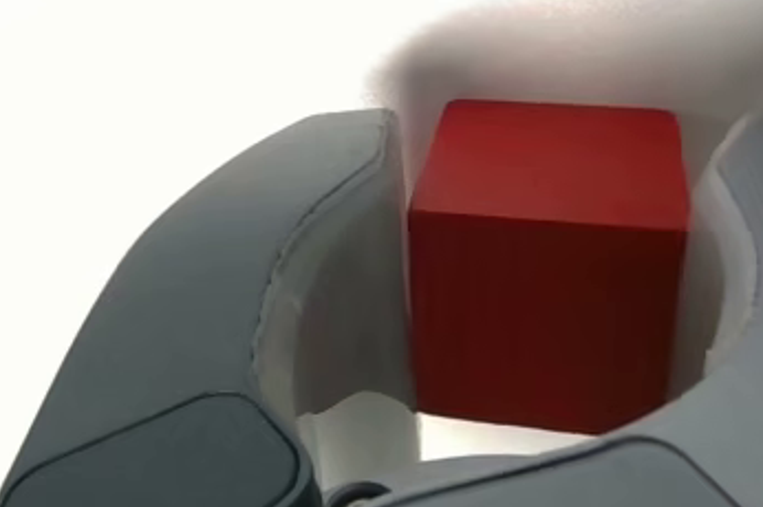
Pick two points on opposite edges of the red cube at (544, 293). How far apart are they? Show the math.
Actual size ≈ 5.2 cm
Edges: (538, 426), (554, 105)
Size in the image = sqrt((554 - 538)^2 + (426 - 105)^2) = 321 px
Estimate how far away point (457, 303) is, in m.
0.120
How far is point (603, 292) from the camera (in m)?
0.114
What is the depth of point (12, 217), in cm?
18.9
